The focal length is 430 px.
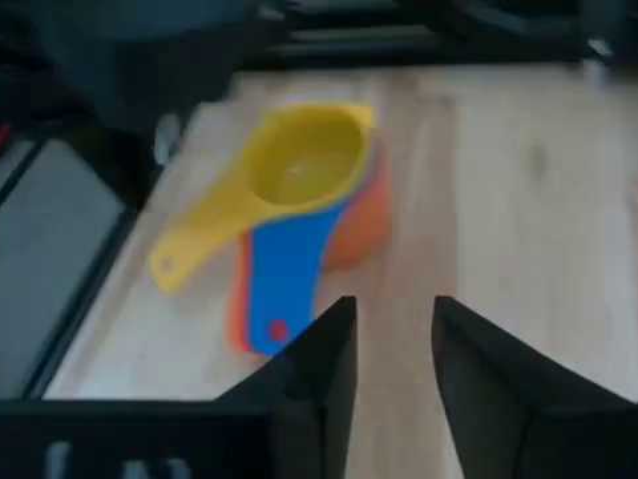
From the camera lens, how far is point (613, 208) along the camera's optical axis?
8.87 inches

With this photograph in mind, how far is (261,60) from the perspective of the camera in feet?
1.221

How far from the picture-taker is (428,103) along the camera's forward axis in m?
0.306

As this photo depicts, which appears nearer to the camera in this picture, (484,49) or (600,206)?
(600,206)

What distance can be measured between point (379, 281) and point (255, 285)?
0.074 meters

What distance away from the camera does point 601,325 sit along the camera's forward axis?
0.645ft

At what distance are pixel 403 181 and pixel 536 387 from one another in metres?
0.224

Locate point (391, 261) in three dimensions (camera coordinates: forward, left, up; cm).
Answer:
(24.8, -4.2, -1.3)

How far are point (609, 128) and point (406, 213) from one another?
13.8cm

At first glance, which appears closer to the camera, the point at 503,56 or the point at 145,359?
the point at 145,359

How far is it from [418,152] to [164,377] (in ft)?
0.678

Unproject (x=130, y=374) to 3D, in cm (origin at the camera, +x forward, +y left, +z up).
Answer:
(25.4, 10.6, -7.7)

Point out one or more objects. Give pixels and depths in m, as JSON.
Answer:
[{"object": "orange cup", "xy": [371, 212], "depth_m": 0.229}, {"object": "blue cup", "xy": [281, 266], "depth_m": 0.206}, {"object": "yellow measuring cup", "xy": [306, 162], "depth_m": 0.252}]

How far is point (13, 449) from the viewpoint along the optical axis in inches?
1.44

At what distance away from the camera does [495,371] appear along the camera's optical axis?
6.5 cm

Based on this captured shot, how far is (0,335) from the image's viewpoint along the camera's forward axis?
49.60 inches

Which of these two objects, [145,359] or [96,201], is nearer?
[145,359]

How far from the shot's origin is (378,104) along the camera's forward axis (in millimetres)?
319
